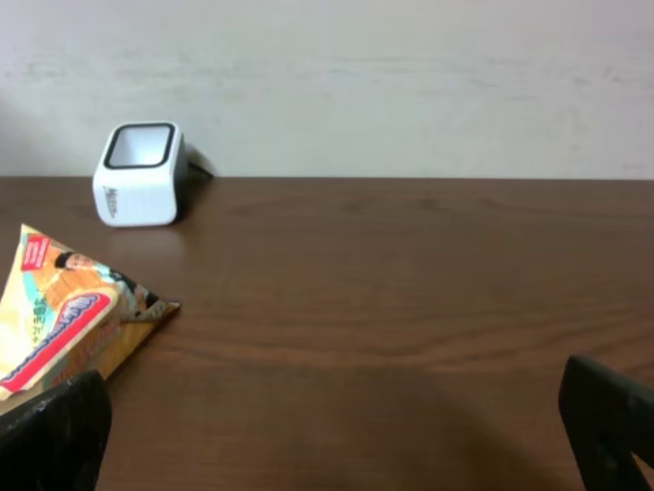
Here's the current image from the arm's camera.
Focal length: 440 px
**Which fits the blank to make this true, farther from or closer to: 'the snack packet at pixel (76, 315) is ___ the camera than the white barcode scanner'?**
closer to

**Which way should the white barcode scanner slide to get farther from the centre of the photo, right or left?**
left

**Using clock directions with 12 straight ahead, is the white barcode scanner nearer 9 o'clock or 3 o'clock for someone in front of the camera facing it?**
3 o'clock

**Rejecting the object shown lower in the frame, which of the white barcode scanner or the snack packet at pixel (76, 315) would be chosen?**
the white barcode scanner

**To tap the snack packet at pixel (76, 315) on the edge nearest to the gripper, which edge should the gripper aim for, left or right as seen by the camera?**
right

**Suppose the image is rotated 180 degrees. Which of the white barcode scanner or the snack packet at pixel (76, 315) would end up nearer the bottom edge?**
the white barcode scanner

